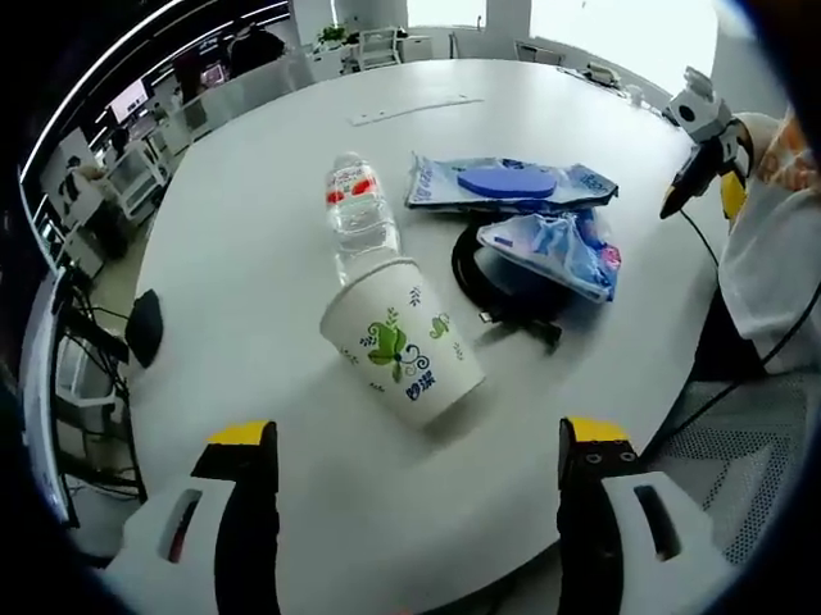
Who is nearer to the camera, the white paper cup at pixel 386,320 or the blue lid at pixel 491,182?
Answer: The white paper cup.
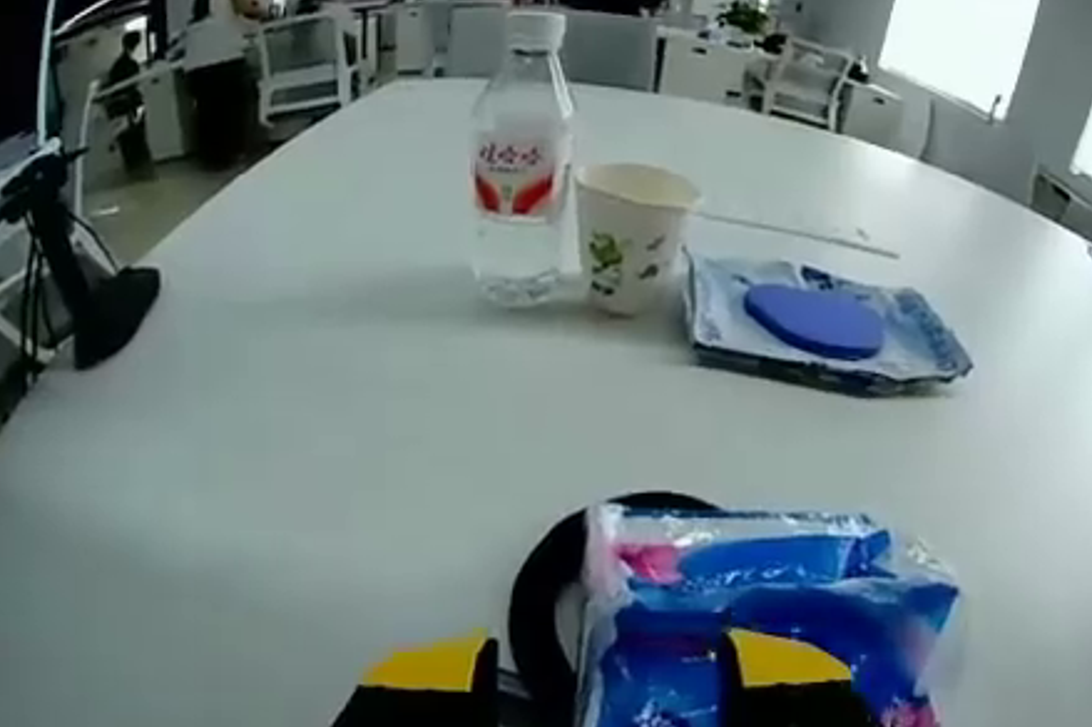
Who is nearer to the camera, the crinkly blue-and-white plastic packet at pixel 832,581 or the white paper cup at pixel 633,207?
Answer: The crinkly blue-and-white plastic packet.
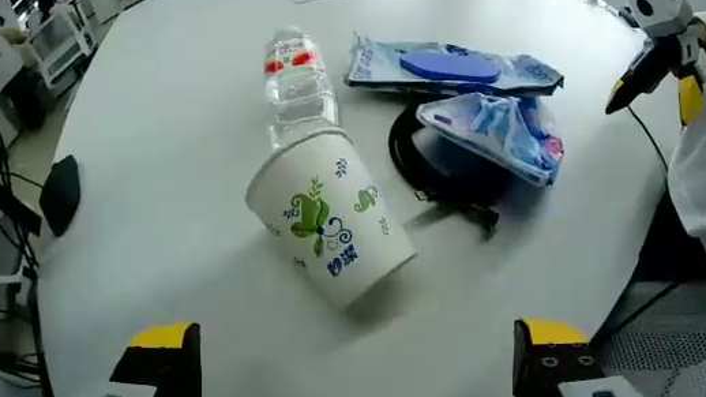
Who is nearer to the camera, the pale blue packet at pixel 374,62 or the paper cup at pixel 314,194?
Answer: The paper cup.
